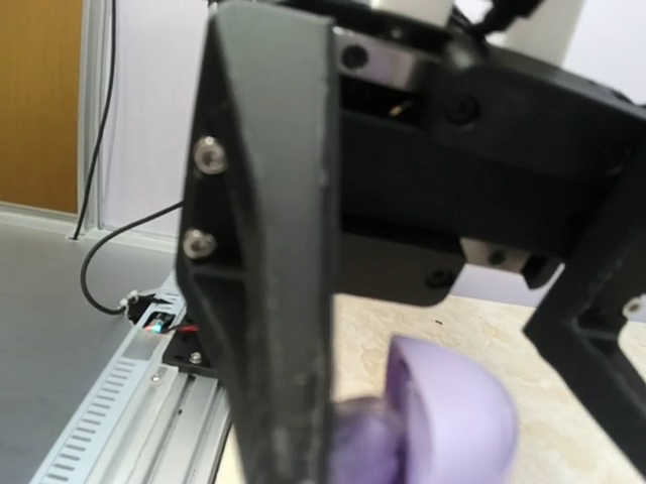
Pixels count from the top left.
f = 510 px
distance camera the spot at pixel column 393, row 200
Reply in plain English.
The spot at pixel column 393, row 200 appears at a camera distance of 11.8 cm.
In this picture, how far from the camera is the spot at pixel column 492, row 50? Reply in plain English.
From where the picture was taken, the spot at pixel column 492, row 50 is about 10.1 cm away.
What is the depth value of the spot at pixel column 218, row 349? Reply in plain English.
Seen from the camera, the spot at pixel column 218, row 349 lies at a depth of 8.3 cm.
how far between the spot at pixel column 520, row 454 and the spot at pixel column 435, row 72
Reply in plain English.
The distance separating the spot at pixel column 520, row 454 and the spot at pixel column 435, row 72 is roughly 44.6 cm.
Which is farther from the spot the photo was taken from, the spot at pixel column 520, row 454 or the spot at pixel column 586, row 323? Reply in plain English.
As for the spot at pixel column 520, row 454 and the spot at pixel column 586, row 323, the farther away is the spot at pixel column 520, row 454.
